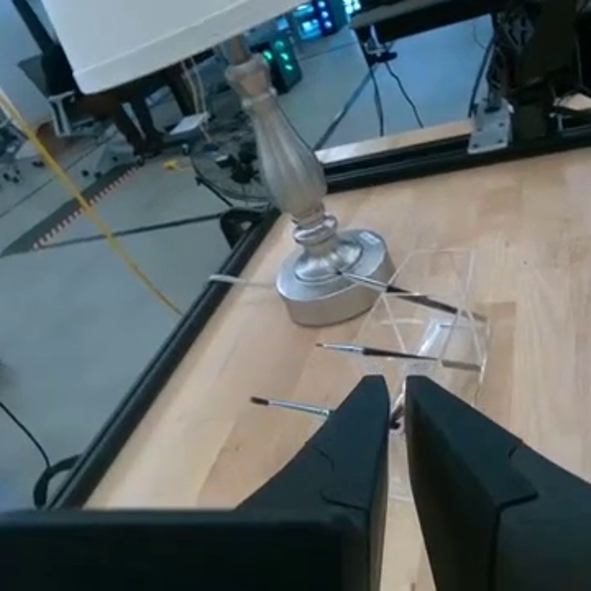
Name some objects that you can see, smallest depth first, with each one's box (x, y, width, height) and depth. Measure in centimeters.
silver table lamp: [44, 0, 350, 327], 34.5 cm
clear acrylic box: [353, 250, 138, 252], 45.9 cm

